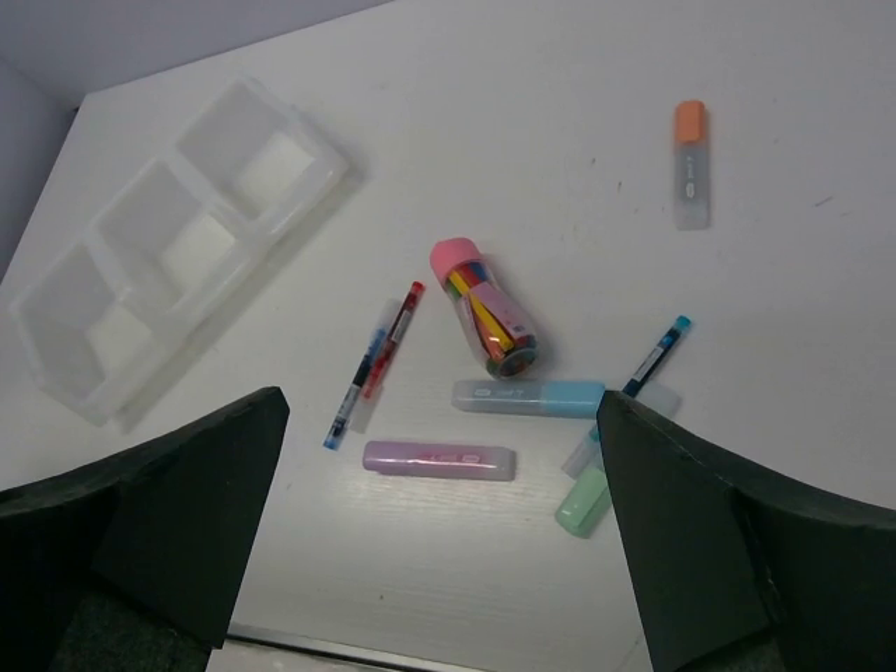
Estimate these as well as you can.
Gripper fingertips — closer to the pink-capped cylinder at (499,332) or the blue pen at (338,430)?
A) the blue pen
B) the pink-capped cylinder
B
